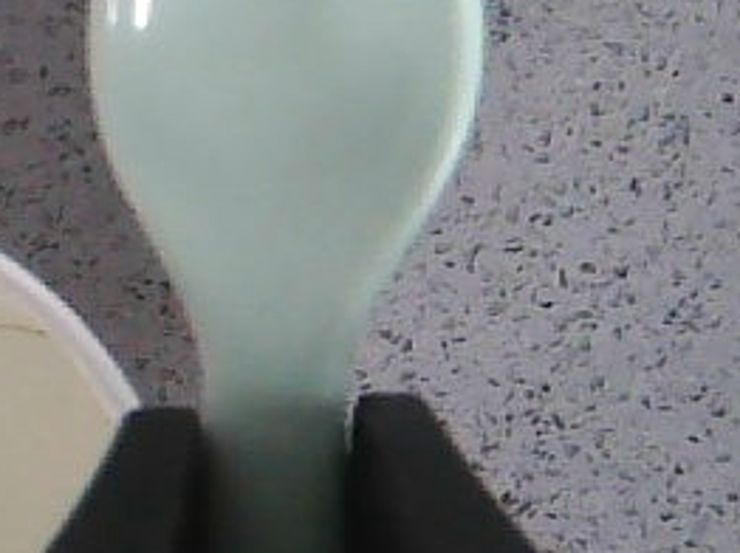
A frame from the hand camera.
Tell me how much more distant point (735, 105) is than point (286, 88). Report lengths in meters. about 0.153 metres
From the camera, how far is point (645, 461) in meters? about 0.274 metres
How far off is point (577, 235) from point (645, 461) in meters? about 0.044 metres
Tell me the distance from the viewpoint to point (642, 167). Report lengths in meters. about 0.276 metres
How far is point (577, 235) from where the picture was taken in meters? about 0.274 metres
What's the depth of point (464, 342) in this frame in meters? about 0.272 metres
